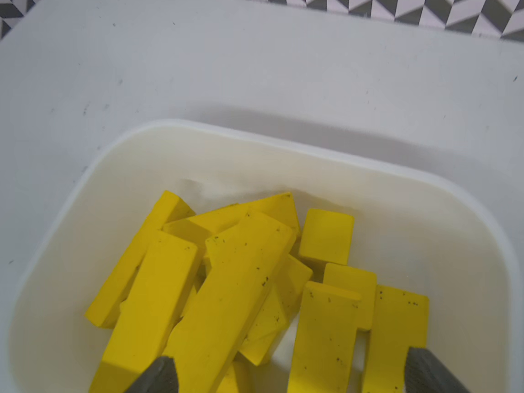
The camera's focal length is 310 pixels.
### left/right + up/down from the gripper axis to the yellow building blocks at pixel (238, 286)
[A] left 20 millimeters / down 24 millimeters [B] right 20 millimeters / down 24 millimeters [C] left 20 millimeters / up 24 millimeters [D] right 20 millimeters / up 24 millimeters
A

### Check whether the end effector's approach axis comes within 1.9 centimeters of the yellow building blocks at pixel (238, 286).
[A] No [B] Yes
A

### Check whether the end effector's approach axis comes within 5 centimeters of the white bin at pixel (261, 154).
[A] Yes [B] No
A

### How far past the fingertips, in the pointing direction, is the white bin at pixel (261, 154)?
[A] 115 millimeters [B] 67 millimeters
A

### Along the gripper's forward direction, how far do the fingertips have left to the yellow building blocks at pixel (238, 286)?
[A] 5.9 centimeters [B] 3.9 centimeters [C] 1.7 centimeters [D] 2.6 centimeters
A

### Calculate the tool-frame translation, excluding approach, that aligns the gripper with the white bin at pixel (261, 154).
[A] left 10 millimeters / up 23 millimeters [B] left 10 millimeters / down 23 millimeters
A

